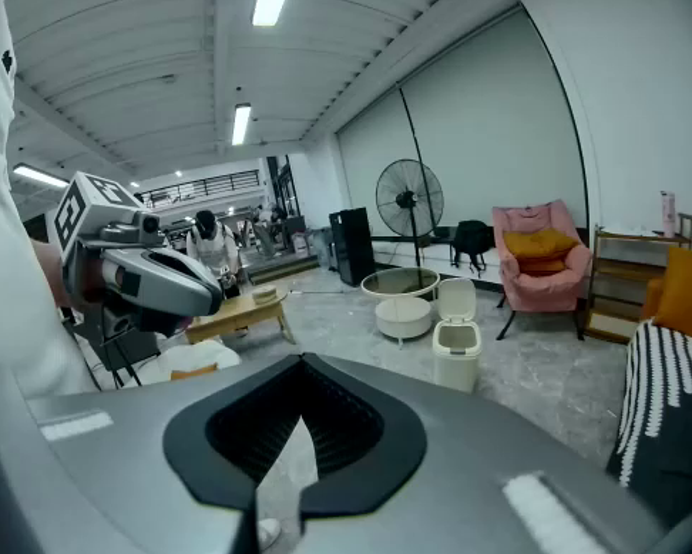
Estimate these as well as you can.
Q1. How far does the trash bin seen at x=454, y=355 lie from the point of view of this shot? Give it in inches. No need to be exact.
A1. Roughly 36 inches.

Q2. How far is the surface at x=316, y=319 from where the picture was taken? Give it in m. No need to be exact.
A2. About 2.29 meters.

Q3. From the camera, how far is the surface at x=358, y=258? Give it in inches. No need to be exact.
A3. That's 116 inches.

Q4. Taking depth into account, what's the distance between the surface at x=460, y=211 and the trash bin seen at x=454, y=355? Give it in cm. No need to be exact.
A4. Approximately 201 centimeters.

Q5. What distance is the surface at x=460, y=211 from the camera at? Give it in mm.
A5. That's 2358 millimeters.

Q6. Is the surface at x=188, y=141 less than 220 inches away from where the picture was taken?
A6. yes

